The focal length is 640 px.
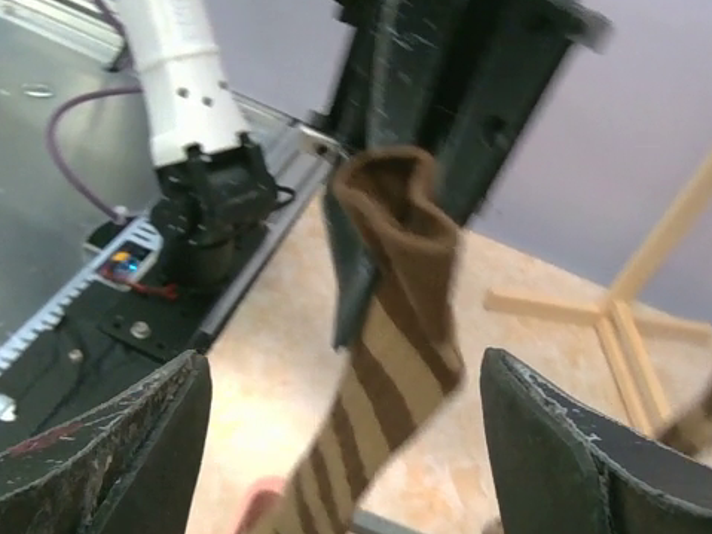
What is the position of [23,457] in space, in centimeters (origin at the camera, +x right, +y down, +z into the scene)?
(-4.5, 2.6, 8.7)

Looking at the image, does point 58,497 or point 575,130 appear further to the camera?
point 575,130

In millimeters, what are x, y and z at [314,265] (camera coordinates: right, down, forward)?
(-42, -1, 656)

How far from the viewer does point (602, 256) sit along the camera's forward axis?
2.625 feet

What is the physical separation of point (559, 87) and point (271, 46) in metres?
0.340

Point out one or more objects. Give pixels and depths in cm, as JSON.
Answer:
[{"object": "striped sock", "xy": [387, 362], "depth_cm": 17.2}]

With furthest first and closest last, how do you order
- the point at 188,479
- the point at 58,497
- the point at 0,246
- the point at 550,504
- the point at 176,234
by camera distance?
the point at 0,246 > the point at 176,234 > the point at 188,479 > the point at 550,504 > the point at 58,497

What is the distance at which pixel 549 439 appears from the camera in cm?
9.9

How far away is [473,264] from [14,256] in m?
0.458

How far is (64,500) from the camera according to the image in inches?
2.94

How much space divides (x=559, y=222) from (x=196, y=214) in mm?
476

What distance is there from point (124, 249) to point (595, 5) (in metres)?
0.512

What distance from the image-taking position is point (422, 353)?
0.162m

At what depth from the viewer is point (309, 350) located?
57.9 cm

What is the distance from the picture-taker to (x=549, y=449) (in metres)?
0.099

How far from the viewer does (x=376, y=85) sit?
198 mm

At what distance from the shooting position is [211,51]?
489 millimetres

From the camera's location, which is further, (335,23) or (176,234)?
(335,23)
